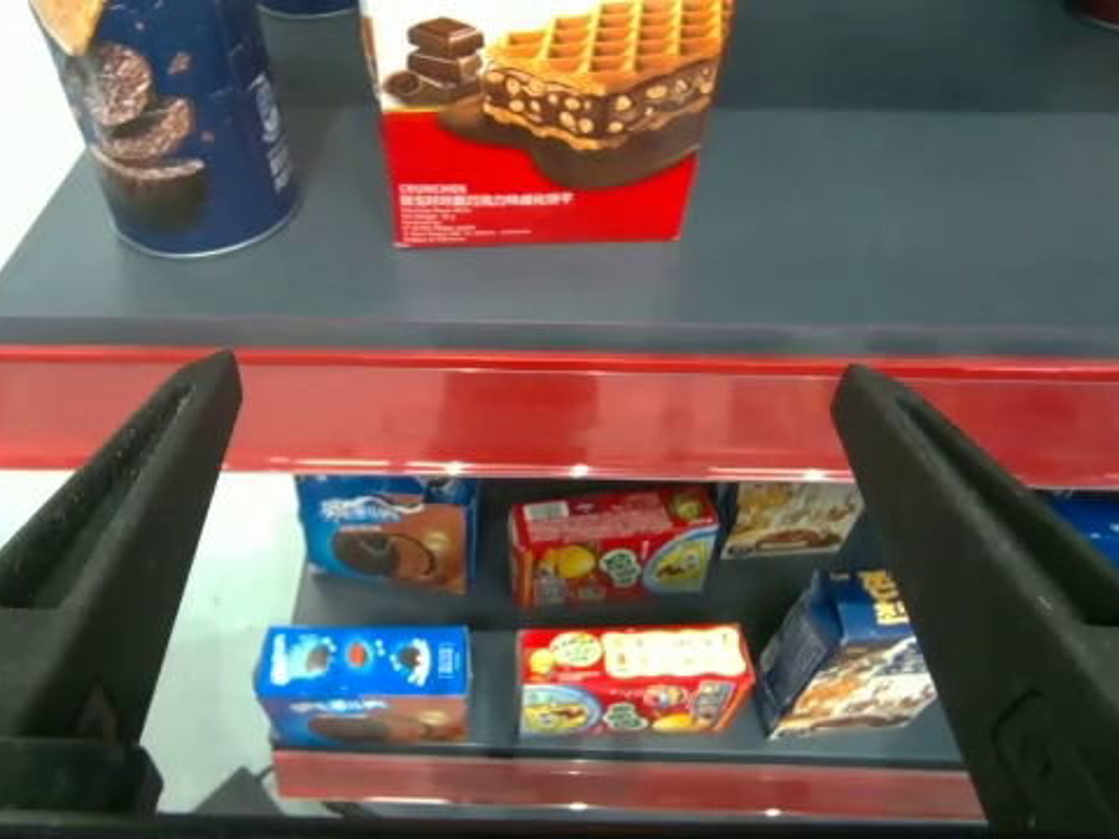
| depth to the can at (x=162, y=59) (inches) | 8.2 |
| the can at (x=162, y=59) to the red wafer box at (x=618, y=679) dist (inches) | 16.8 |
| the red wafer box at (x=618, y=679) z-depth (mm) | 492 |
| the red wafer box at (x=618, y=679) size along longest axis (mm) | 148 |
